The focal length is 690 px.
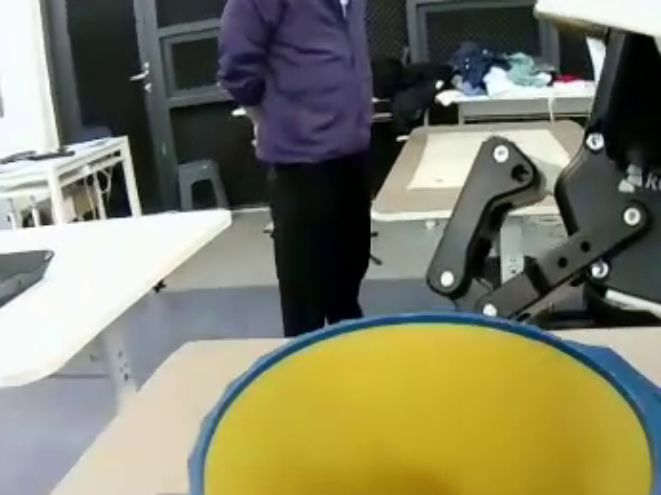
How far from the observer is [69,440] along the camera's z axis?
86.68 inches

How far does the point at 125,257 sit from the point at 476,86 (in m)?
2.781

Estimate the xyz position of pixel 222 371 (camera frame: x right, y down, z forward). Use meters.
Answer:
(-0.094, 0.105, 0.582)

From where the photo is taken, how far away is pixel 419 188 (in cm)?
159.3

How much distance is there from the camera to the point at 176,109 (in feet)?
15.696

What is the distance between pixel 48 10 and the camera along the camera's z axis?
4.843 metres

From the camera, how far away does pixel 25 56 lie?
492.2 cm

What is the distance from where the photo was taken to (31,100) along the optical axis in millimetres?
5000

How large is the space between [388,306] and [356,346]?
8.885ft

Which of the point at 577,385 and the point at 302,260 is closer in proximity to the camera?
the point at 577,385

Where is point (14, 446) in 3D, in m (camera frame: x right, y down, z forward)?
(-1.131, 0.670, 2.201)

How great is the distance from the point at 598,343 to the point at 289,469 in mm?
461

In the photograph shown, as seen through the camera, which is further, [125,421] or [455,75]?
[455,75]

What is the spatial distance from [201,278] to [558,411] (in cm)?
361.9

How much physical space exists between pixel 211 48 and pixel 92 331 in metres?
4.148

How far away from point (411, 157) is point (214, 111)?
3.022m

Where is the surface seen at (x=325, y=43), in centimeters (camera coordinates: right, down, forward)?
(-2.1, -51.5, 169.9)

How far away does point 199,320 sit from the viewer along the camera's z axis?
3.127m

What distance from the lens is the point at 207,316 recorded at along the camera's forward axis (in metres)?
3.152

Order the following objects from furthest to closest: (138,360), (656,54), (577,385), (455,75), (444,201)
(455,75), (138,360), (444,201), (656,54), (577,385)

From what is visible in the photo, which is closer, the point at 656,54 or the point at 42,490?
the point at 656,54

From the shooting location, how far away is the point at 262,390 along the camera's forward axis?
12.9 cm

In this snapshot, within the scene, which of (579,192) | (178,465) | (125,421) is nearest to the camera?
(579,192)
